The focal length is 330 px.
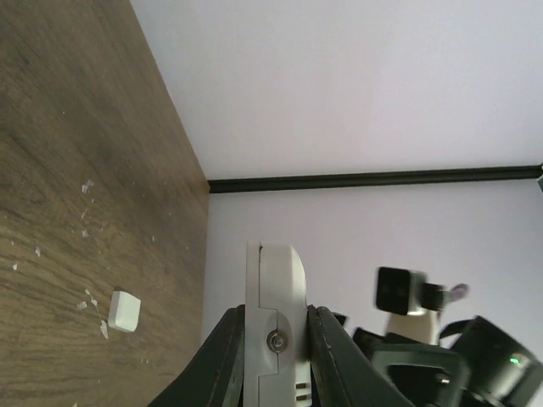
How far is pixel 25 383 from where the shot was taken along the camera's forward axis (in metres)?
0.235

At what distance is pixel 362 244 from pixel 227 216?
36.8 cm

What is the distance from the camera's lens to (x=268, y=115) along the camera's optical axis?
71.7cm

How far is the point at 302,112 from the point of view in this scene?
2.339 feet

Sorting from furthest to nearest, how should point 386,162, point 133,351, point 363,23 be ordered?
1. point 386,162
2. point 363,23
3. point 133,351

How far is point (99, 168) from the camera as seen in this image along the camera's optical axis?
1.149 feet

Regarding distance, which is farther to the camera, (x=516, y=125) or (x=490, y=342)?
(x=516, y=125)

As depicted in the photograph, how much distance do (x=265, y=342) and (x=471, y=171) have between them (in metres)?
1.024

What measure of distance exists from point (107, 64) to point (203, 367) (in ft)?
1.348

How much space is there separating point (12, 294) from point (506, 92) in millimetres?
856

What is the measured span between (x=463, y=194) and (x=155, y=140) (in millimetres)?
821

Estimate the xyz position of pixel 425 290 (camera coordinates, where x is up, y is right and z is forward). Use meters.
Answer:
(-0.075, 0.134, 0.293)

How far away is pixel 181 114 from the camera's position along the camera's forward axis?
697mm

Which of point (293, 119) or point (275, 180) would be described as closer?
point (293, 119)

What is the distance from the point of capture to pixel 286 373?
7.9 cm

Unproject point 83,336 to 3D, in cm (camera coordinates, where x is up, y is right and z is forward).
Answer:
(-12.1, -17.8, 30.6)

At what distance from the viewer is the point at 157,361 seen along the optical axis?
1.556 ft

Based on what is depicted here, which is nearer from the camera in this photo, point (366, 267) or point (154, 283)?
point (154, 283)

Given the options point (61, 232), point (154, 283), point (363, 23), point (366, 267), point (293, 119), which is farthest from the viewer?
point (366, 267)

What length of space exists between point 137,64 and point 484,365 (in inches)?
21.17

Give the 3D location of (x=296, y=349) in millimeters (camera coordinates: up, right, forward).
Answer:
(-35, 5, 81)

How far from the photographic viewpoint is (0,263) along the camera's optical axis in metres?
0.220

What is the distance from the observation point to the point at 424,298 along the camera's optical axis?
292 millimetres
